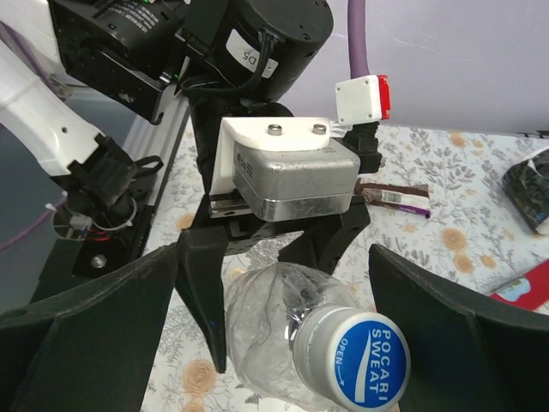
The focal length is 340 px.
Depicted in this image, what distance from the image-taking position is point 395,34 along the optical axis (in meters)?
0.56

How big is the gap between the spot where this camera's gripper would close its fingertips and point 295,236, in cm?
36.2

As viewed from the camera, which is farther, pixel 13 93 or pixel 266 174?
pixel 13 93

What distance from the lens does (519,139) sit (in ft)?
2.11

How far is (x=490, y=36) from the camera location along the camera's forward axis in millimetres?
547

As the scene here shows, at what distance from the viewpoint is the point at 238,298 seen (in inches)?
7.73

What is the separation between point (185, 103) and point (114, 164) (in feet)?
0.98

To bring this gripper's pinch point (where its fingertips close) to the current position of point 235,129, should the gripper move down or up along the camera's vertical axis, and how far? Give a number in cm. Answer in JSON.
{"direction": "up", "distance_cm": 5.0}

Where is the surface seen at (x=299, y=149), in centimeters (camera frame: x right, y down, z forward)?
(0.9, -2.2, 12.6)

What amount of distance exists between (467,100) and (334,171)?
26.01 inches

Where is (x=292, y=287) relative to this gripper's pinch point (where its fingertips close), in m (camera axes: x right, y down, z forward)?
(0.010, 0.016, 0.005)

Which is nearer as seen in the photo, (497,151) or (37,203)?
(37,203)

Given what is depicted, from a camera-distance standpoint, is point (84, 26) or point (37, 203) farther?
point (37, 203)

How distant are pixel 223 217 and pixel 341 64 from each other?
51.7 cm

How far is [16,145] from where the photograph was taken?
0.60m

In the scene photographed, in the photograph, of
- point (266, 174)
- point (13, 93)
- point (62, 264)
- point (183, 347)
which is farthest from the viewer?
point (62, 264)

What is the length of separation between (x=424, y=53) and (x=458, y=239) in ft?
1.06

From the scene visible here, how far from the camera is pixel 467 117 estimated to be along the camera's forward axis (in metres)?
0.68

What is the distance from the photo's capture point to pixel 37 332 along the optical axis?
6.2cm

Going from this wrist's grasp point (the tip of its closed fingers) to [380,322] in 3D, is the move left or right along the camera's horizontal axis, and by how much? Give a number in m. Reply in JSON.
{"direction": "right", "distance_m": 0.032}

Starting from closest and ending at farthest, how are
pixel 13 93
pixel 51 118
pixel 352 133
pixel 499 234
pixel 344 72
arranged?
pixel 352 133 < pixel 13 93 < pixel 51 118 < pixel 499 234 < pixel 344 72

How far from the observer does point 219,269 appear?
17.9 cm

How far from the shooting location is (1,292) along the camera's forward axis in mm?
448

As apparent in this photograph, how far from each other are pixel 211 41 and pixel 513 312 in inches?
7.34

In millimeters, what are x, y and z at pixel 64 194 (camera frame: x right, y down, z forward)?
(-337, -25, 536)

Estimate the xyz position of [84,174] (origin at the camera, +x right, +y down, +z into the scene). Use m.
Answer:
(-0.218, -0.040, 0.384)

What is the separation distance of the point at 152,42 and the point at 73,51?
5.2cm
